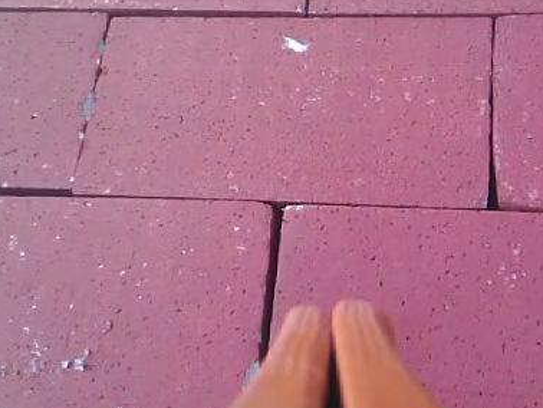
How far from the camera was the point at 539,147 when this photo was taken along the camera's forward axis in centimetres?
37.0

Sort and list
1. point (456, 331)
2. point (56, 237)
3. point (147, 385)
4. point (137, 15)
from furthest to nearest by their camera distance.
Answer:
point (137, 15), point (56, 237), point (147, 385), point (456, 331)

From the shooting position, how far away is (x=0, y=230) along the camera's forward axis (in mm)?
432

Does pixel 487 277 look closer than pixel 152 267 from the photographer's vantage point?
Yes

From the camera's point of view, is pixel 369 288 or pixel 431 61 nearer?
pixel 369 288

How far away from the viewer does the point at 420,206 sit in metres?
0.377

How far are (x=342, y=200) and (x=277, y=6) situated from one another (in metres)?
0.133

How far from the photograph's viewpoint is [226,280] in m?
0.391

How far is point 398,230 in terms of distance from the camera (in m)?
0.375

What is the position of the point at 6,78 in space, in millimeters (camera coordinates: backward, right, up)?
(-465, -166, 80)

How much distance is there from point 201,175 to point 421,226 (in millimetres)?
129

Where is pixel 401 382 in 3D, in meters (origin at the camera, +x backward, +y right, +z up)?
(-0.090, 0.017, -0.023)

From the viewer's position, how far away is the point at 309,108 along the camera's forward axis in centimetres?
41.0

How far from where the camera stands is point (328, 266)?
0.379 meters

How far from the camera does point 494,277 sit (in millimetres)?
356

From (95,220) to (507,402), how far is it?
245 mm

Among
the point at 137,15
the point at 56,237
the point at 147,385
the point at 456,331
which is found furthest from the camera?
the point at 137,15

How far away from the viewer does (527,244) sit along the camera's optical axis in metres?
0.357

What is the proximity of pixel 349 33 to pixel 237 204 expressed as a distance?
123 millimetres

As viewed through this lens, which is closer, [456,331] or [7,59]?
[456,331]

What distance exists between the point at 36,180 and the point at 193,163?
0.096 meters

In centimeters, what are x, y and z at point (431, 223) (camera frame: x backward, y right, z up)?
(-37.2, 8.5, -1.0)

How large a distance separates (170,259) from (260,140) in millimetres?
84
